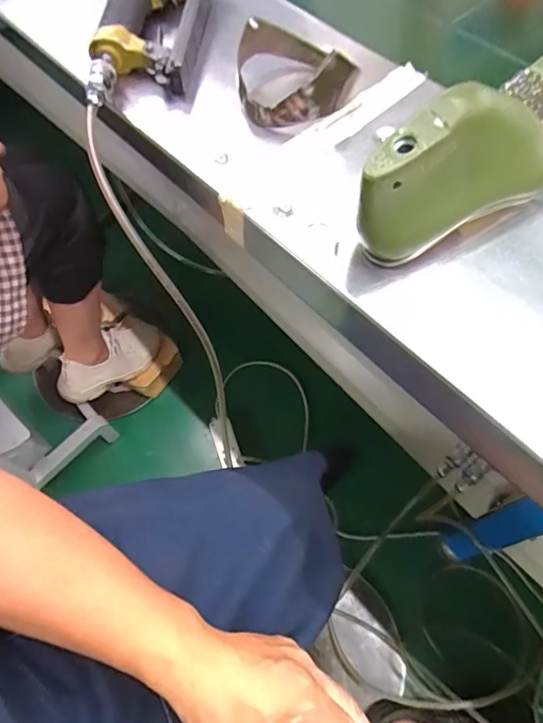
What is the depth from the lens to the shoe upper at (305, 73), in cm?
45.1
